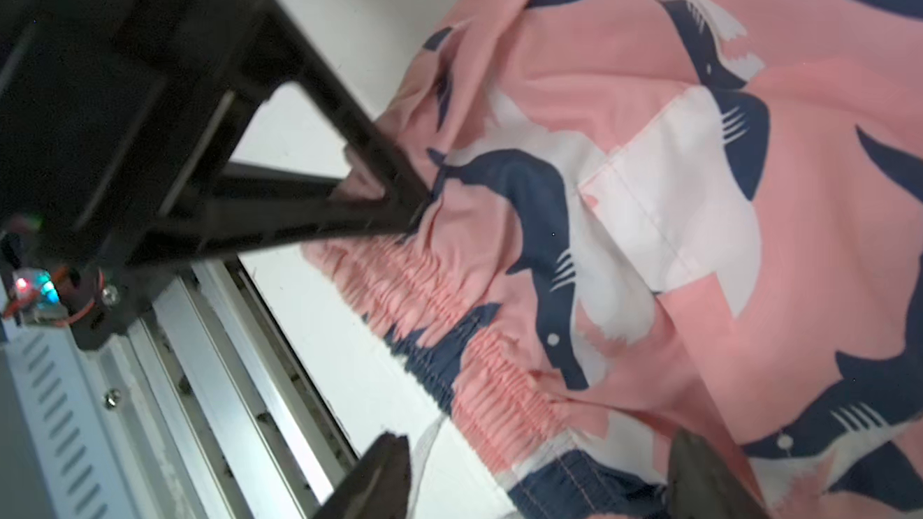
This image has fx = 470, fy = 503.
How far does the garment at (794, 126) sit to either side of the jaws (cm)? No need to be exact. right by 8 cm
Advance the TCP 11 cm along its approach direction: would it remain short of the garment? no
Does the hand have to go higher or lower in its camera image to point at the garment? up
